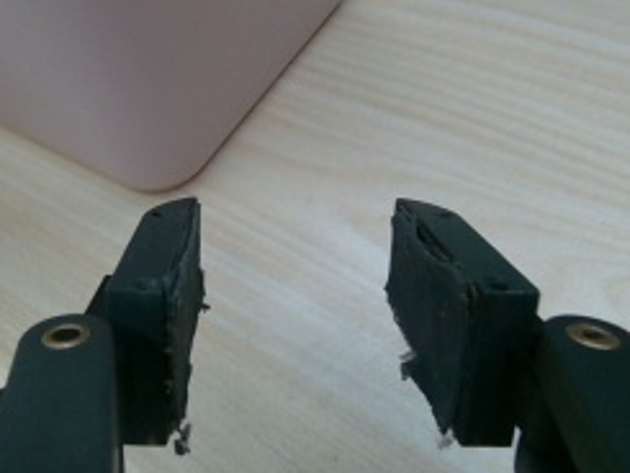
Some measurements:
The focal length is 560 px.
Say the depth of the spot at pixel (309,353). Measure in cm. I'd say 16.0 cm.
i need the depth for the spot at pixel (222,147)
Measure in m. Its depth is about 0.202 m.
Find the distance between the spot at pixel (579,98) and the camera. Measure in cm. Estimated at 21.2 cm.
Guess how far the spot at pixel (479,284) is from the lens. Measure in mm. Its depth is about 76 mm.
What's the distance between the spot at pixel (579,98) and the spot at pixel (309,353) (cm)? Roughly 13.7 cm in a straight line.
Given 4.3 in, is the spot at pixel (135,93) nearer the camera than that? no
